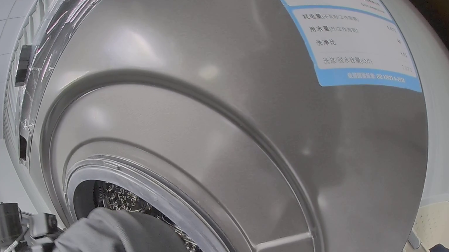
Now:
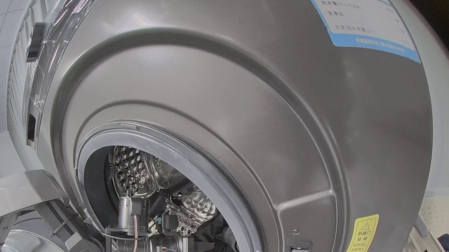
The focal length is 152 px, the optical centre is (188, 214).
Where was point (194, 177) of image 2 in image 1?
[173, 218]
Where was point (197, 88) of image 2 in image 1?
[173, 133]
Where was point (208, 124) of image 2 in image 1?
[185, 168]
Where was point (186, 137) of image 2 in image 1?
[165, 179]
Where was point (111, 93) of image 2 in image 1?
[94, 128]
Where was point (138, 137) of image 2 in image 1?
[120, 176]
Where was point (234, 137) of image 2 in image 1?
[211, 182]
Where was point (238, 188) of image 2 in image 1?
[217, 228]
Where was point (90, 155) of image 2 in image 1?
[77, 185]
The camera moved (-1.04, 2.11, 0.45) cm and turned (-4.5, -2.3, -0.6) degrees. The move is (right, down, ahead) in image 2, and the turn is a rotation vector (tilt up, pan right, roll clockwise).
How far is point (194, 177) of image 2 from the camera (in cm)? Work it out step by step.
Same point in image 1: (173, 218)
Lens distortion: small
With the camera's turn undone = (173, 218) rotated by (4.5, 2.3, 0.6) degrees = (179, 206)
Parallax in y = 206 - 177 = 29 px
Pixels from centre = 206 - 214 = -8 px
Depth = (focal length * move down - pixels from centre * move ahead) / parallax = (152 * 2.11 - (-8) * 0.45) / 29 = (320.72 - (-3.6)) / 29 = 324.32 / 29 = 11.2 cm
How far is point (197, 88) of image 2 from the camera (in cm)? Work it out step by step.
Same point in image 1: (173, 133)
Lens distortion: too large to triangulate
Depth by eye ~ 7.5 cm
